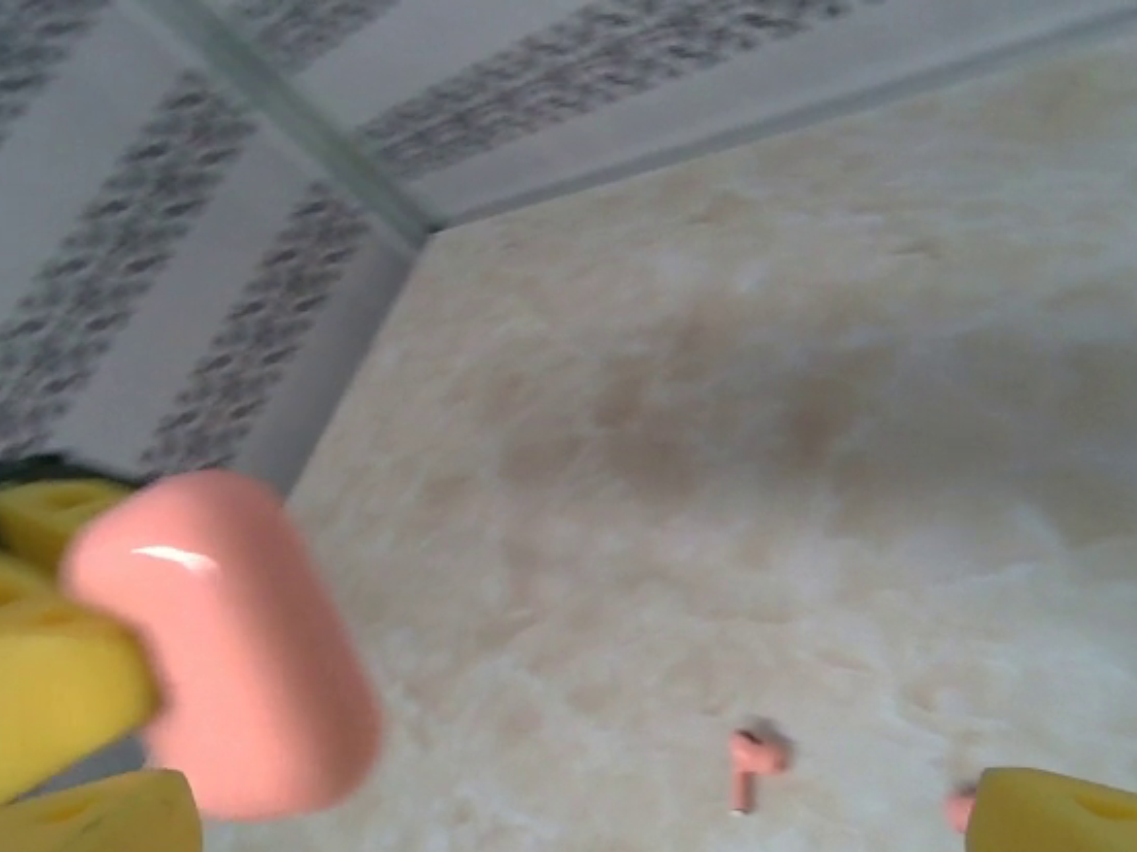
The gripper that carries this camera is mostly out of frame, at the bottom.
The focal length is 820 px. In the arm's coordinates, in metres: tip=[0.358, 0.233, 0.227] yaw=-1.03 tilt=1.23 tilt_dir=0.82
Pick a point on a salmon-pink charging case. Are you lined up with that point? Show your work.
Salmon-pink charging case: at (265, 721)
Going straight down, the gripper lands: below the picture
Error right in the picture ≈ -0.053 m
Error up in the picture ≈ 0.021 m
Picture right, in the arm's axes = (cos(yaw), sin(yaw)) = (cos(-1.03), sin(-1.03)) = (0.515, -0.857)
Picture up, in the arm's axes = (-sin(yaw), cos(yaw)) = (0.857, 0.515)
Move = error right * picture right + error up * picture up = -0.053 * (0.515, -0.857) + 0.021 * (0.857, 0.515) = (-0.009, 0.056) m
New position = tip + move = (0.358, 0.233) + (-0.009, 0.056) = (0.349, 0.289) m
Length of the move = sqrt((-0.009)^2 + 0.056^2) = 0.057 m
Lined up (within 0.02 m)? 0.057 >= 0.02, so no
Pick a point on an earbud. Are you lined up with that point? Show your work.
Earbud: at (756, 754)
Going straight down, the gripper lands: below the picture
Error right in the picture ≈ -0.074 m
Error up in the picture ≈ 0.087 m
Picture right, in the arm's axes = (cos(yaw), sin(yaw)) = (cos(-1.03), sin(-1.03)) = (0.515, -0.857)
Picture up, in the arm's axes = (-sin(yaw), cos(yaw)) = (0.857, 0.515)
Move = error right * picture right + error up * picture up = -0.074 * (0.515, -0.857) + 0.087 * (0.857, 0.515) = (0.036, 0.108) m
New position = tip + move = (0.358, 0.233) + (0.036, 0.108) = (0.394, 0.341) m
Length of the move = sqrt(0.036^2 + 0.108^2) = 0.114 m
Lined up (within 0.02 m)? 0.114 >= 0.02, so no
